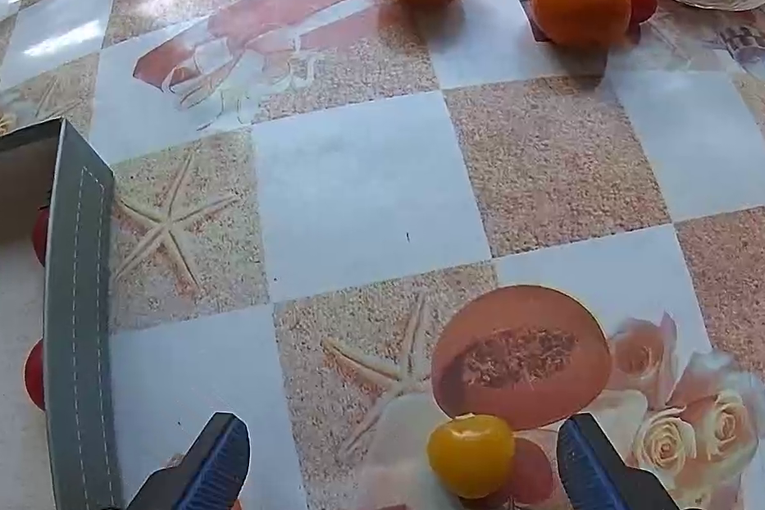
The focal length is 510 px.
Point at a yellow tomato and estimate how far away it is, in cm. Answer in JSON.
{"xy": [469, 453], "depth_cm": 11.7}
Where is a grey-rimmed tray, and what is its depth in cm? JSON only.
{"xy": [78, 301], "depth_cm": 12.1}
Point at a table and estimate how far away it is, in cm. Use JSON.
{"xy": [363, 184], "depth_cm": 15.5}
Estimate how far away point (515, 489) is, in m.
0.130
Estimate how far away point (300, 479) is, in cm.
13.1
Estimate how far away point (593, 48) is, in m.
0.174
